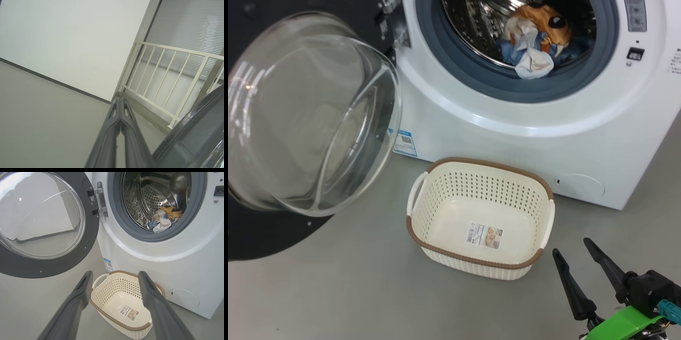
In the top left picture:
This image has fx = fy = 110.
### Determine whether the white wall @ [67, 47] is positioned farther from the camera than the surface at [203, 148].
Yes.

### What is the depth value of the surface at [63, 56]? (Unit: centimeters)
153.8

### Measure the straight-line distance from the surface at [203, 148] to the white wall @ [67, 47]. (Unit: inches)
64.0

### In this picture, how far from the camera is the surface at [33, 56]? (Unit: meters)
1.603

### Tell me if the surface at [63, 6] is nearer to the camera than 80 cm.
No.

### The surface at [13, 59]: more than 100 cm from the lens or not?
Yes.

